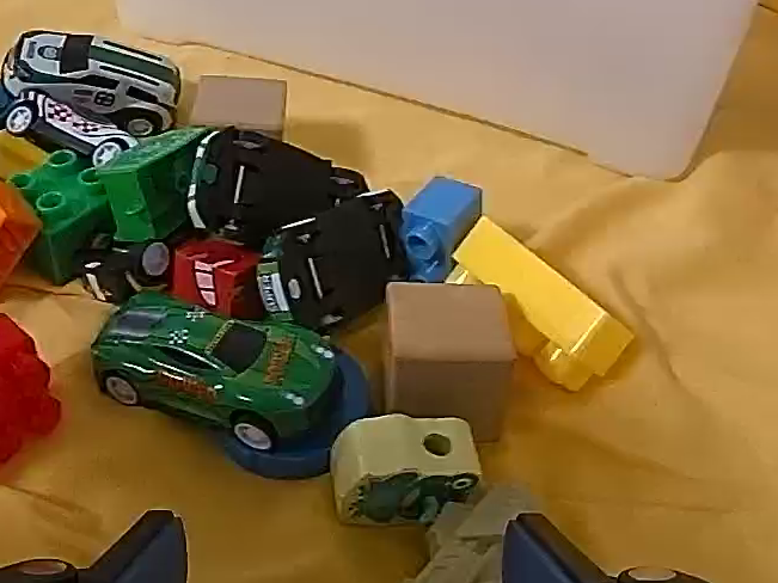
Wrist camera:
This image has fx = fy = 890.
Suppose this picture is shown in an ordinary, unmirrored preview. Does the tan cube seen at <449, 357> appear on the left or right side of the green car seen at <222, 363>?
right
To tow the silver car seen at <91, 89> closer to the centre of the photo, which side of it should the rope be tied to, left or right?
right
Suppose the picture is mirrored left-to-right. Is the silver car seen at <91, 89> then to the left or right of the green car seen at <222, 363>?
right
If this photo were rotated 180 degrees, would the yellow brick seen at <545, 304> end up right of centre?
no
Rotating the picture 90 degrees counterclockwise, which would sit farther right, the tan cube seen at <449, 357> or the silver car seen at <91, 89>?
the tan cube
